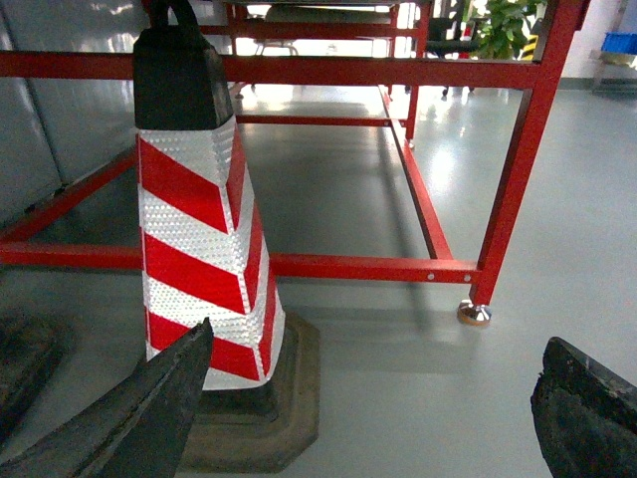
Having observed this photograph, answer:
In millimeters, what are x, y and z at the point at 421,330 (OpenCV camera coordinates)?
(226, 192, 935)

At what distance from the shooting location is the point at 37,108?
126.3 centimetres

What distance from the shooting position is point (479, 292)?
3.024ft

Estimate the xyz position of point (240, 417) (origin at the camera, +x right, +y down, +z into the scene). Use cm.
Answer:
(-14.3, 28.8, 67.6)

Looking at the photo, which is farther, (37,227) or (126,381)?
(37,227)

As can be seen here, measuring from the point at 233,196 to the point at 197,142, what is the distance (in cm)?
8.3

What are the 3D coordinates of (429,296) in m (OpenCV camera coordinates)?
(0.272, 0.125, 1.038)

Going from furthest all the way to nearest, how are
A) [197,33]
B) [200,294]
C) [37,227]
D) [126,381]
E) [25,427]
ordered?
[37,227] > [25,427] > [200,294] > [197,33] > [126,381]

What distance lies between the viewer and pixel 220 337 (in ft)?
1.999

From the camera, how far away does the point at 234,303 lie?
1.924ft

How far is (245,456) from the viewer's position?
0.636 metres

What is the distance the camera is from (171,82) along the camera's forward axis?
466 mm

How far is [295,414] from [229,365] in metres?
0.158

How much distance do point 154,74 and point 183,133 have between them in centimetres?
7.2

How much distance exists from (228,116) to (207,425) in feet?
1.653

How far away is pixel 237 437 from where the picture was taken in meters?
0.659

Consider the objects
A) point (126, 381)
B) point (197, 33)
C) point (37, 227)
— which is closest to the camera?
point (126, 381)

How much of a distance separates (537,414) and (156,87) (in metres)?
0.498

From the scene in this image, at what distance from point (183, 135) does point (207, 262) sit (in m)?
0.173

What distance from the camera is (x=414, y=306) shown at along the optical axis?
100.5cm

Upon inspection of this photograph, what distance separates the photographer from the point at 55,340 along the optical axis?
0.811m

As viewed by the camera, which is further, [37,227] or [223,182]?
[37,227]

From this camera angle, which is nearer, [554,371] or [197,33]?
[554,371]
